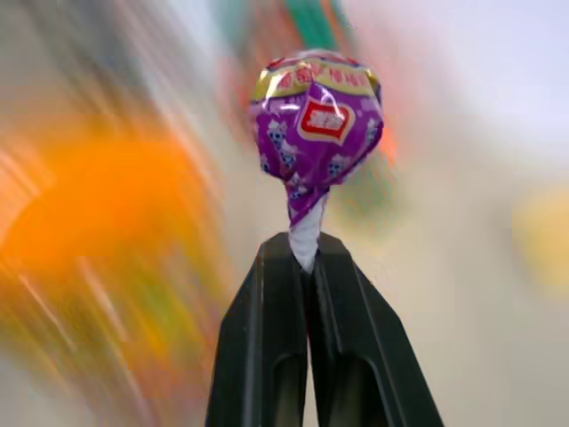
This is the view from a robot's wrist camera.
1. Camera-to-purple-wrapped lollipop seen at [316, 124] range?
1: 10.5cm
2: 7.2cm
2: 7.2cm
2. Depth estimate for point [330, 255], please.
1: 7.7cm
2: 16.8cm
1: 7.7cm
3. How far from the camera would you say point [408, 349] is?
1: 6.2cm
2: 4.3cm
1: 6.2cm
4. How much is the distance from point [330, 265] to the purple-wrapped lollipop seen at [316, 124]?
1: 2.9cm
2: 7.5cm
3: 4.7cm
1: 2.9cm
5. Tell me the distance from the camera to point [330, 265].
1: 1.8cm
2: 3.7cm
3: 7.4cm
3: 7.4cm
